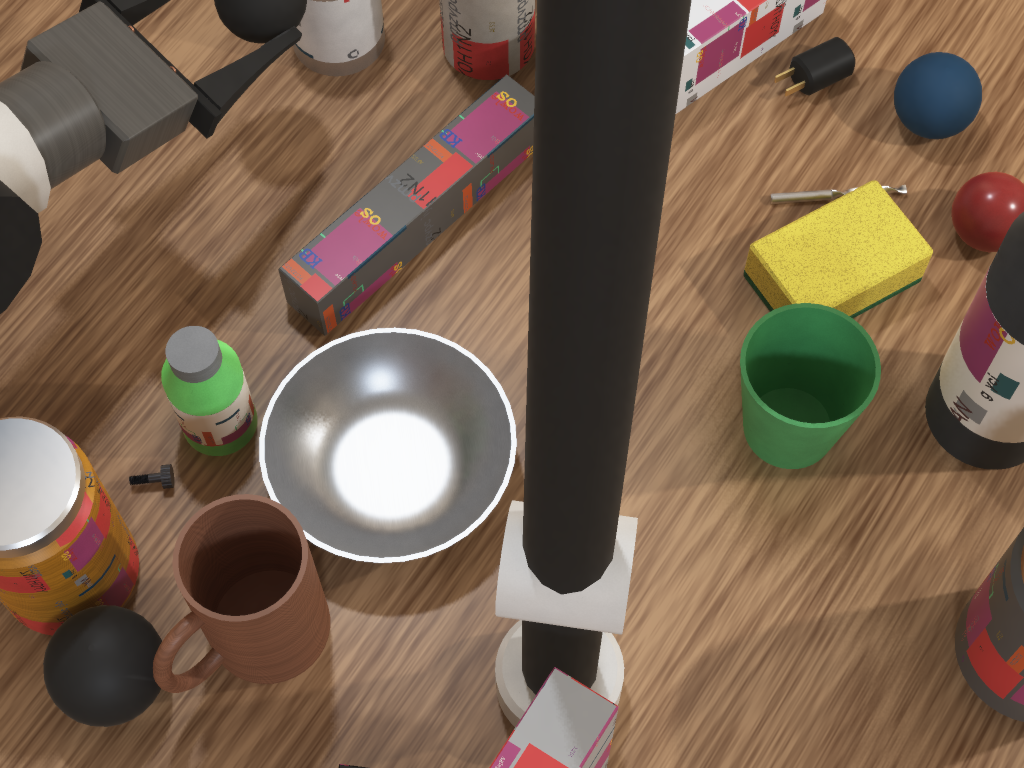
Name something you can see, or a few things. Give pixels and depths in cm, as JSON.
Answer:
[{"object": "mug", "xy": [241, 579], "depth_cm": 97.8}]

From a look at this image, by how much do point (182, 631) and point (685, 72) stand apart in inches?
19.35

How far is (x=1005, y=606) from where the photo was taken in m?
0.859

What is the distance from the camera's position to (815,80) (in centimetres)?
111.4

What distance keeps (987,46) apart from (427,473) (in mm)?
498

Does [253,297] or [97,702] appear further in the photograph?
[253,297]

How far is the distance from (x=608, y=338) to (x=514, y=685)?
39.8 centimetres

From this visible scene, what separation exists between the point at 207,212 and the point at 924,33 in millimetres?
508

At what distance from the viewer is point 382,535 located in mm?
985

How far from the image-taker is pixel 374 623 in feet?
3.183

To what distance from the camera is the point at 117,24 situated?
94.5 cm

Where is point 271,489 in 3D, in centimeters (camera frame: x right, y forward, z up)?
(-13.9, 96.5, -6.1)

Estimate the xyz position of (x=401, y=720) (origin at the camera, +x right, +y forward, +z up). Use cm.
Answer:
(-6.3, 94.5, -19.1)

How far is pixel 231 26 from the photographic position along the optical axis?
3.317 ft

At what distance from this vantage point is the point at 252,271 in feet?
3.528

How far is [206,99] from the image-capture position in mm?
953

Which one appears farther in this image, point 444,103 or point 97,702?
point 444,103

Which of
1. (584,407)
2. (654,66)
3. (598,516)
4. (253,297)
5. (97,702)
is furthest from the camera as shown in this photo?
(253,297)
